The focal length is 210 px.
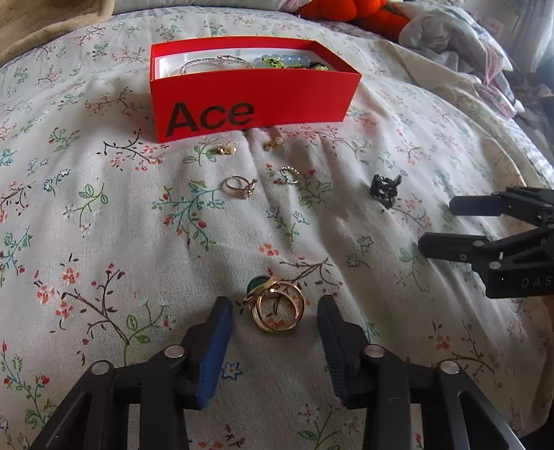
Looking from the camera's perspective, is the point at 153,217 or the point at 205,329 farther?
the point at 153,217

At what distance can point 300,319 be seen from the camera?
11.7cm

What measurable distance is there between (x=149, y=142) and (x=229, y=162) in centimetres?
7.1

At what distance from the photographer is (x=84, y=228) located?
0.12m

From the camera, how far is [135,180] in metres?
0.15

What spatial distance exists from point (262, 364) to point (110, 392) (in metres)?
0.07

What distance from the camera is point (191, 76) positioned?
0.14 metres

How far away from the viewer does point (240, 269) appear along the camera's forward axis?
13.1cm

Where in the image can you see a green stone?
(258, 283)

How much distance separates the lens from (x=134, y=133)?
174 millimetres

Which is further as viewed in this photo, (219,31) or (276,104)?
(219,31)

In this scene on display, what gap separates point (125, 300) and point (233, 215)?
0.261 feet

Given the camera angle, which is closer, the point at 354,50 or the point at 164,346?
the point at 164,346

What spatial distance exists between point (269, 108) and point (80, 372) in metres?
0.22

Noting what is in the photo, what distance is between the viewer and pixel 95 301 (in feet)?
0.33

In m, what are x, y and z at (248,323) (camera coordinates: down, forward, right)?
(0.042, 0.114, -0.014)

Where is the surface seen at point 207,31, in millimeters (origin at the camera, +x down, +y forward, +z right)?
(-361, 335, -126)

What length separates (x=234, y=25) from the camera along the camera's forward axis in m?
0.35
